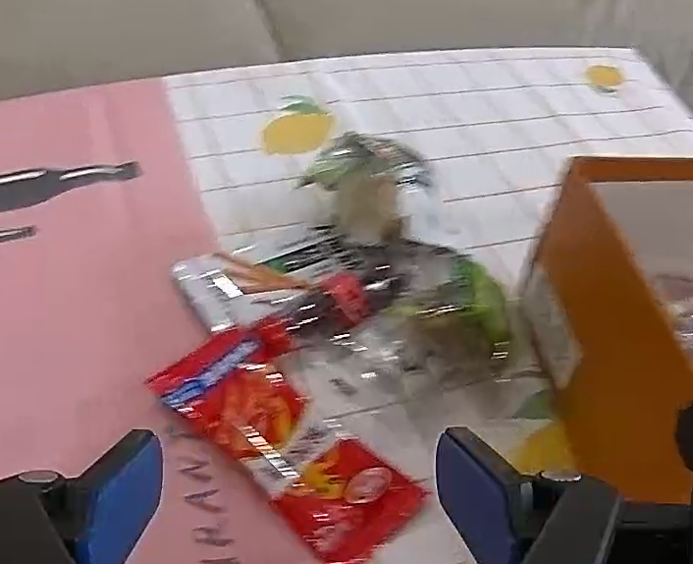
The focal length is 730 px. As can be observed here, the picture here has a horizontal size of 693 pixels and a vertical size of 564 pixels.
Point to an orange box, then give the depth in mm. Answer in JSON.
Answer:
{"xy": [619, 342], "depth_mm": 324}

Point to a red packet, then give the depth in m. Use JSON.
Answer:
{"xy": [295, 450], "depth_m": 0.345}

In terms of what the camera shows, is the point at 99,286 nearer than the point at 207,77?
Yes

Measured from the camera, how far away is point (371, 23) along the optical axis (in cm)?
70.2

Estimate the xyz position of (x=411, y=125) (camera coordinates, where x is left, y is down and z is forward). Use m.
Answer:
(-0.052, -0.123, 0.569)

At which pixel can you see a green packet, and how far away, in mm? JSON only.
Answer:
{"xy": [457, 308], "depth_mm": 363}

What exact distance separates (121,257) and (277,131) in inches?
6.74

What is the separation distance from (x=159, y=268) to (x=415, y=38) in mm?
394

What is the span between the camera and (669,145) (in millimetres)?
603

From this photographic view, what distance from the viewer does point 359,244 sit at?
0.433 metres

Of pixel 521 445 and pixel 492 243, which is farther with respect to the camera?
pixel 492 243

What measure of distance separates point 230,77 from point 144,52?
0.094 metres

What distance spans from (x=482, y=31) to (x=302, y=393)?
49.2cm

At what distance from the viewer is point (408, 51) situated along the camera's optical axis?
0.680 m

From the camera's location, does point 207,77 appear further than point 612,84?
No

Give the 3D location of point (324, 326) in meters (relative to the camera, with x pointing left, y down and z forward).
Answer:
(0.012, 0.024, 0.394)

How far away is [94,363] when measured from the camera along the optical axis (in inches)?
14.82

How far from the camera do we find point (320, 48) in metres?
0.677

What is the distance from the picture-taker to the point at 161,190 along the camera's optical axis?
18.97 inches

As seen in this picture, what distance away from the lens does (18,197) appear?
460mm
